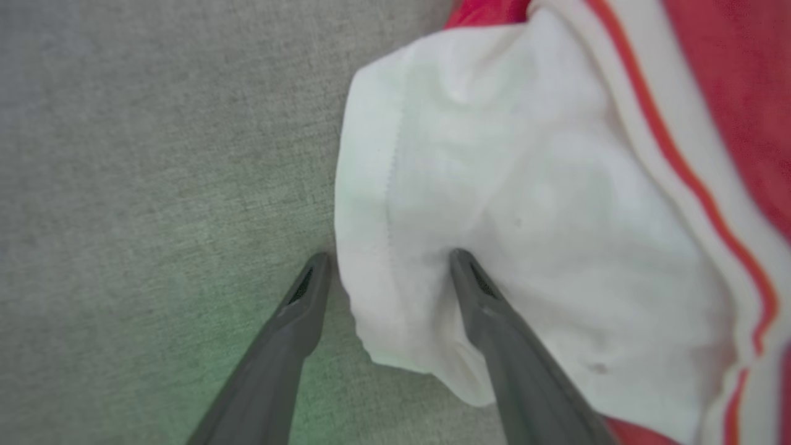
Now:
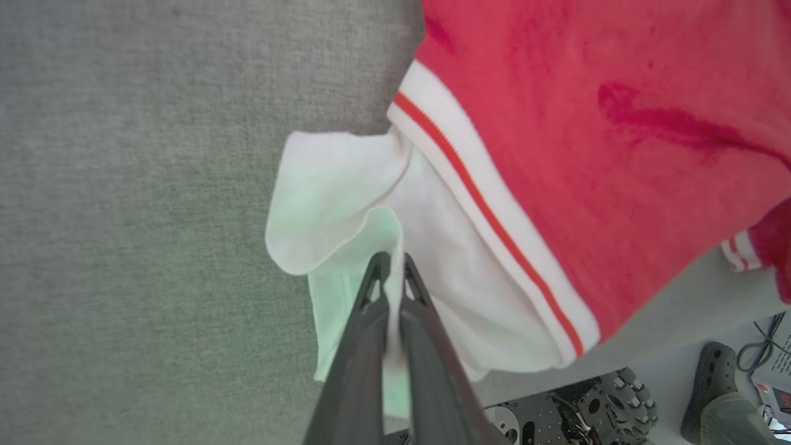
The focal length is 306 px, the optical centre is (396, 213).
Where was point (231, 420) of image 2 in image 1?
out of view
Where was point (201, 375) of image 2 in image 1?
out of view
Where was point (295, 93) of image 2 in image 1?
[398, 396]
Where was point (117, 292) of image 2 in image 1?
out of view
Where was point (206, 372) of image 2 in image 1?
out of view
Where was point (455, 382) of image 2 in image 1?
on the gripper
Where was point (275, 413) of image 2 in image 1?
out of view
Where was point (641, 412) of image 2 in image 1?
out of view
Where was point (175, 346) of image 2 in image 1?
out of view
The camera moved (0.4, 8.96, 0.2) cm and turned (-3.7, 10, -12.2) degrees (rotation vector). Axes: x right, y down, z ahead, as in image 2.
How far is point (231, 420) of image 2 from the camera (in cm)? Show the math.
In image 1: out of view, so can't triangulate
Depth by eye ≈ 11.8 cm
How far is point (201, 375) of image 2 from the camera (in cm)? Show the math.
In image 1: out of view, so can't triangulate
Depth by eye ≈ 11.0 cm
